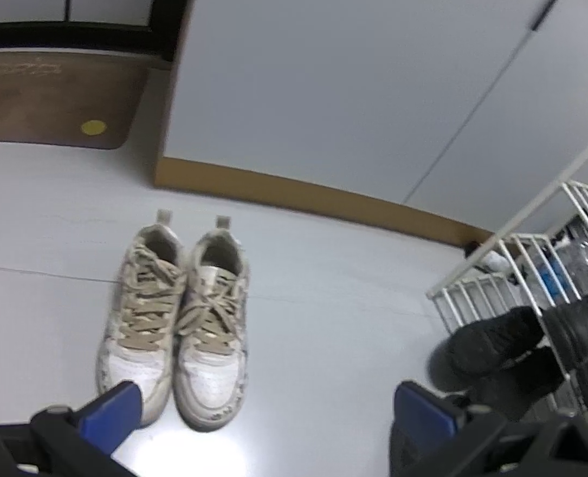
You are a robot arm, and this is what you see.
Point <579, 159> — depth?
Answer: About 530mm.
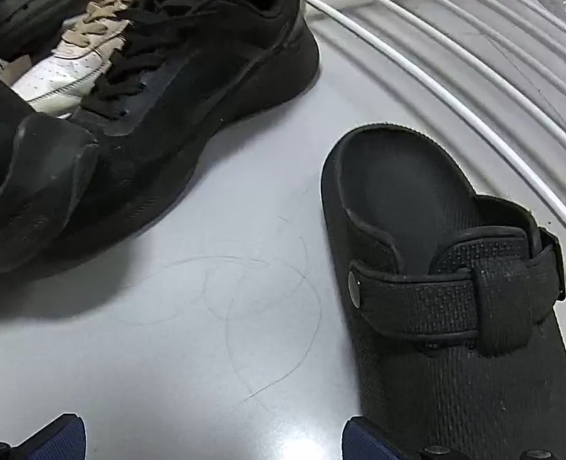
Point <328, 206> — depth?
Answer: About 276mm.
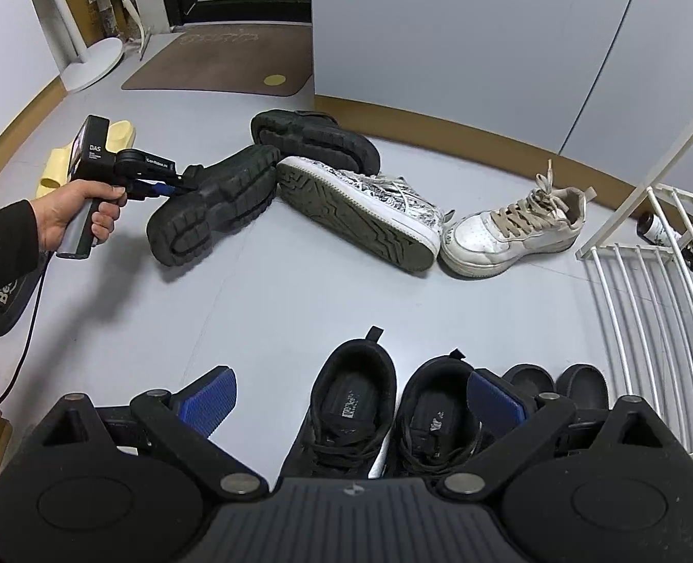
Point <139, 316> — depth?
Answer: About 541mm.
